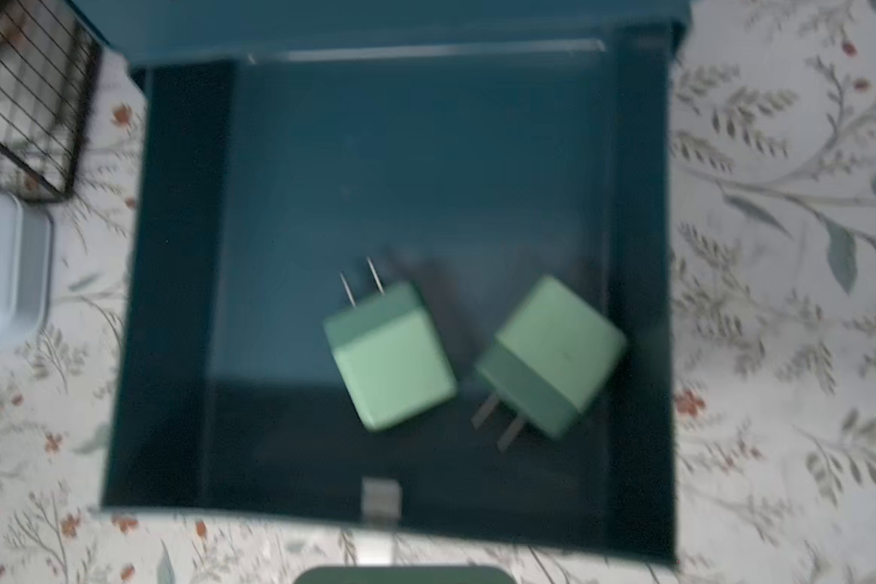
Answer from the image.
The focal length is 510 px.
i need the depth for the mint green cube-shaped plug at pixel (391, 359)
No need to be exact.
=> That's 19 cm.
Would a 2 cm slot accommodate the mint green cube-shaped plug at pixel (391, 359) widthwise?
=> No
